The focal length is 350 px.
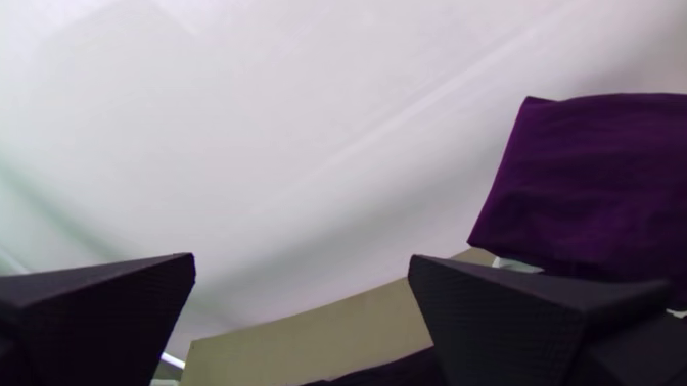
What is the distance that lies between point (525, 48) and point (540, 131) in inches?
5.96

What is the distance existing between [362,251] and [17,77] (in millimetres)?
722

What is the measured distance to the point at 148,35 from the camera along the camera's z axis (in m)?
0.37

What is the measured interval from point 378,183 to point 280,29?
272mm

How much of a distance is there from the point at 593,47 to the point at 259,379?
848 millimetres

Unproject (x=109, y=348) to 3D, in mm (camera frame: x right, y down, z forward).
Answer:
(-49, 35, 58)

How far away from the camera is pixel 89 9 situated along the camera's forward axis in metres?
0.34

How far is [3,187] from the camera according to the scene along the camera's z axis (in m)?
0.57

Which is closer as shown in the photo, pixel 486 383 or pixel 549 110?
pixel 486 383

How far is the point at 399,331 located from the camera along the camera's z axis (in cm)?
54.2

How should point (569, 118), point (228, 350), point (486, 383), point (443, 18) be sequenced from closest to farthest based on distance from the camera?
1. point (486, 383)
2. point (569, 118)
3. point (443, 18)
4. point (228, 350)

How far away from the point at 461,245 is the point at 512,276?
1.914 ft

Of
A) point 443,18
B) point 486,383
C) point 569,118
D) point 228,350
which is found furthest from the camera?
point 228,350

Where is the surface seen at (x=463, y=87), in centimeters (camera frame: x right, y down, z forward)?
(16.0, -13.6, 42.8)

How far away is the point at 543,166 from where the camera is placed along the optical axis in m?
0.29

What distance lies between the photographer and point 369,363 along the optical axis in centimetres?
53.6

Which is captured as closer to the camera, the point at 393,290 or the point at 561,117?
the point at 561,117

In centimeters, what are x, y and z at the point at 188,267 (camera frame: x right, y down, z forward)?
(-4.5, 2.3, 9.6)

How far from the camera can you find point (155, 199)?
0.58 meters

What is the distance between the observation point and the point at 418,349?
19.49 inches

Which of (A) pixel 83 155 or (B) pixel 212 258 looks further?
(B) pixel 212 258

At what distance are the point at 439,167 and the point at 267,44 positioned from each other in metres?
0.30

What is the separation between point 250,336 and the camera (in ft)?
2.52
